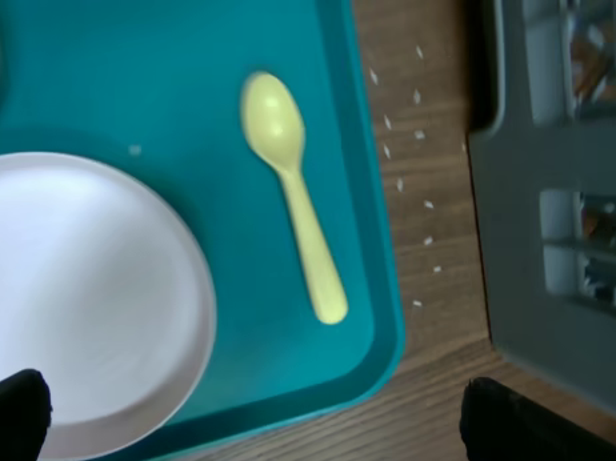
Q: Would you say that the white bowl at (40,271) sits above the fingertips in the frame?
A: Yes.
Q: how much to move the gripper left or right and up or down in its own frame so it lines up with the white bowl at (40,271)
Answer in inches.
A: Move 5.1 in left and 2.3 in down.
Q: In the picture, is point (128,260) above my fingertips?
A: Yes.
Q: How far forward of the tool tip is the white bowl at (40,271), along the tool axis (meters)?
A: Estimated 0.155 m.
